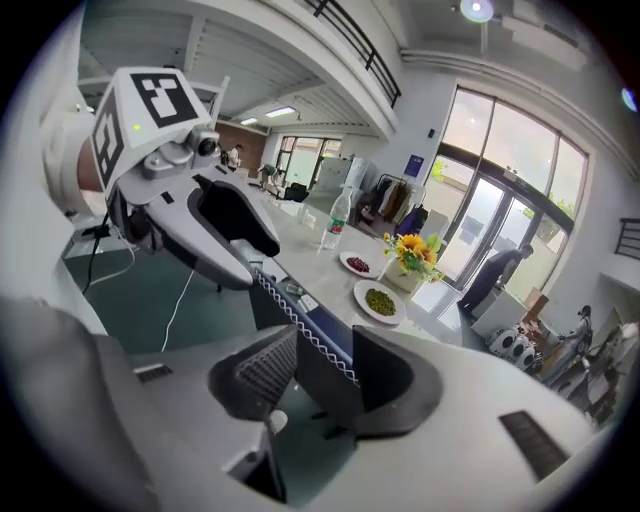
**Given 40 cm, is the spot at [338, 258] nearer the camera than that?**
Nope

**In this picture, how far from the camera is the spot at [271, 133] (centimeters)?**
536.2 cm

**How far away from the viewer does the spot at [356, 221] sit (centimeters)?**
352.9 cm

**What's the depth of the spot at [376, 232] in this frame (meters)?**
3.276 m

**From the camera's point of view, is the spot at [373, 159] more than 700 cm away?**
Nope

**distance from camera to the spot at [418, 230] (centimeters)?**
268.4 cm

